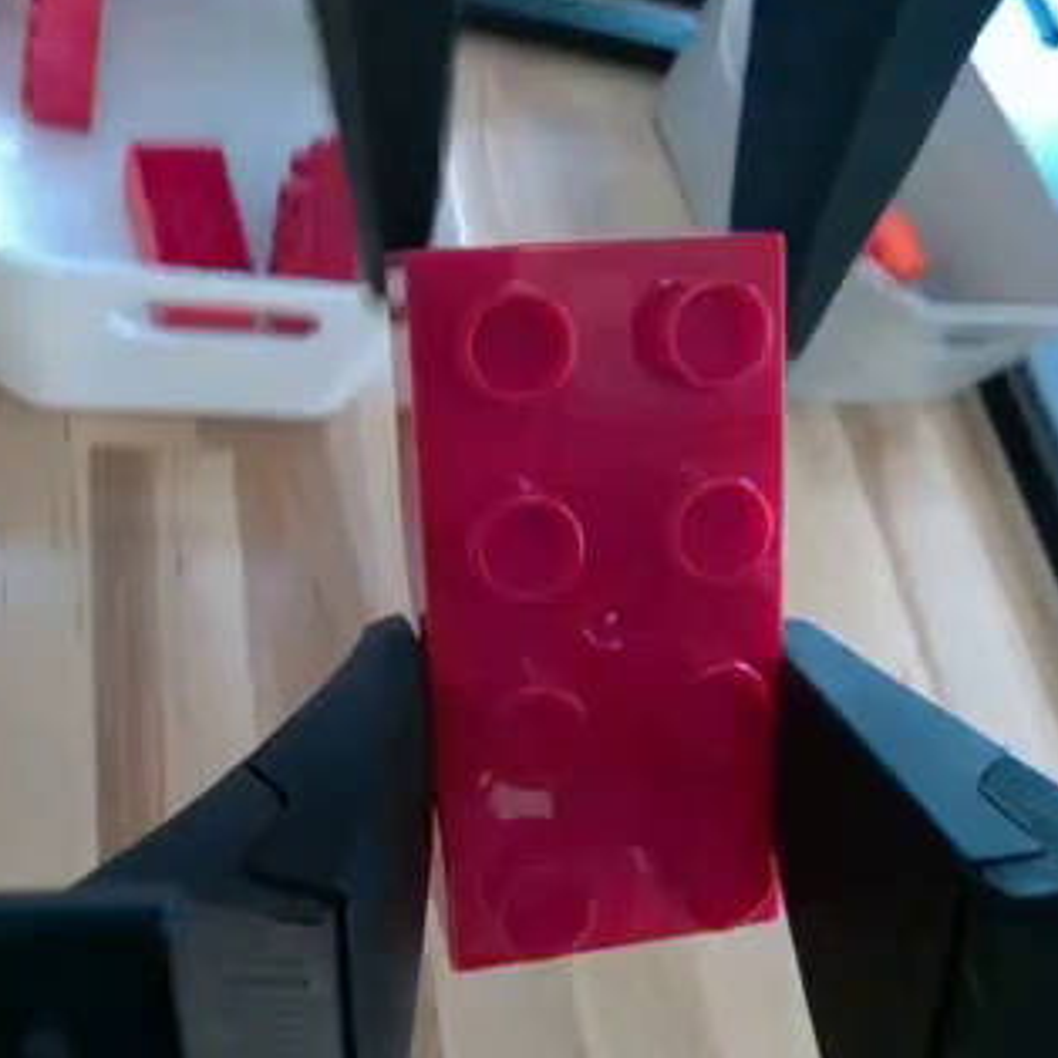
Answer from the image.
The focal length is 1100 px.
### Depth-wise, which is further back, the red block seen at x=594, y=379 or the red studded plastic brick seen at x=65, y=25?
red studded plastic brick

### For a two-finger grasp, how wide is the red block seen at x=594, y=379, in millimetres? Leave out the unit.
30

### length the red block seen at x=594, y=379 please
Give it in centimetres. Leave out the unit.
6.0

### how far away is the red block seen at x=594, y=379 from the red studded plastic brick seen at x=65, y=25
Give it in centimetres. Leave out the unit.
34.8

